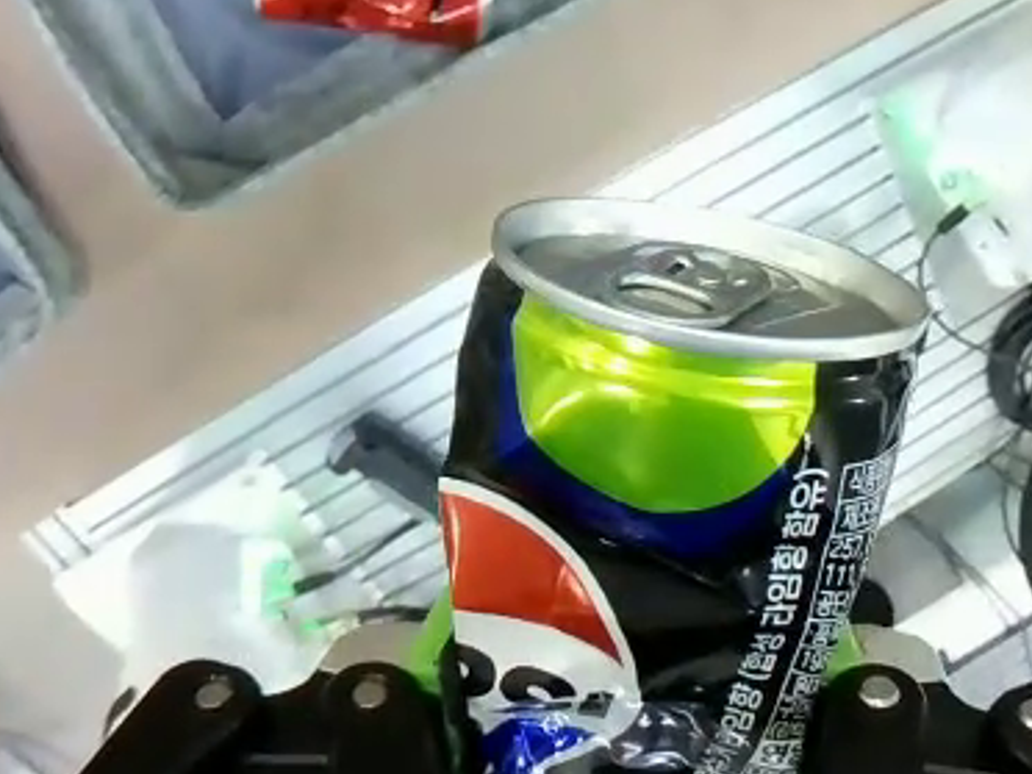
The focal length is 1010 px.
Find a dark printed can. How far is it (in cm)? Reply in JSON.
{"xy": [678, 420], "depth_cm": 11.3}
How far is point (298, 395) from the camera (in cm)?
67.9
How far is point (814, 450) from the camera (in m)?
0.111
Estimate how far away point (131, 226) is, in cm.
57.3
